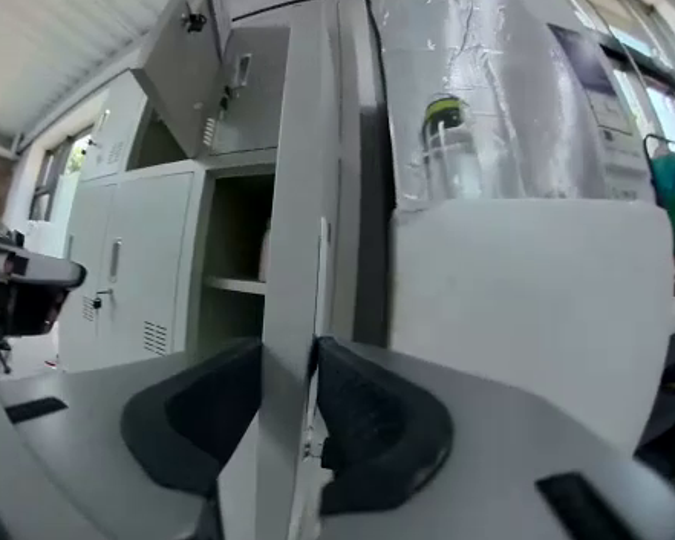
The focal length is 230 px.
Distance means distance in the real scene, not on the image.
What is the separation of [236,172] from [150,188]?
22.5 cm

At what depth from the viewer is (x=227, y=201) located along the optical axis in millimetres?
443

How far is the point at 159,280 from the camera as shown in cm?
37.7

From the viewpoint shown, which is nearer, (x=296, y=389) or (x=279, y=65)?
(x=296, y=389)

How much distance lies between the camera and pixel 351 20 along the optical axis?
0.340m

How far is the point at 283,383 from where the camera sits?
4.31 inches

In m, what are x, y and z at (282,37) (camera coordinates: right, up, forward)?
(-0.102, 0.519, 0.351)

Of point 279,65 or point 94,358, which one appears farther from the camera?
point 94,358

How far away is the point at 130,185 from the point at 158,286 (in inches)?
10.88

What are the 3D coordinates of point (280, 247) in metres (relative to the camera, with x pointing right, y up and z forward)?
(-0.026, 0.010, 0.104)

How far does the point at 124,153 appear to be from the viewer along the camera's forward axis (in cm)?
40.3

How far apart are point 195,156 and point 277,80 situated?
0.233m

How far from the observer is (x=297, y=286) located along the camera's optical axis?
0.348 feet

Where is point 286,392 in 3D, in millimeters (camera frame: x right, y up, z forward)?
(-23, -61, 110)

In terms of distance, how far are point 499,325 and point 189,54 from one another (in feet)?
1.906

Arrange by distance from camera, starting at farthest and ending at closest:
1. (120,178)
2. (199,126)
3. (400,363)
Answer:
(120,178)
(199,126)
(400,363)

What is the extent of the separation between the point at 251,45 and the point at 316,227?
59.0 cm

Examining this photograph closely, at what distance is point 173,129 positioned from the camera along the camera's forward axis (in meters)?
0.265

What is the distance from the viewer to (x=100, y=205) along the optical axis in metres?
0.411

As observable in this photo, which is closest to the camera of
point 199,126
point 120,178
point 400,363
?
point 400,363

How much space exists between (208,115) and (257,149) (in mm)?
169

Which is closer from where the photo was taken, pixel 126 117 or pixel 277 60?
pixel 277 60

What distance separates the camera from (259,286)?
0.408 meters
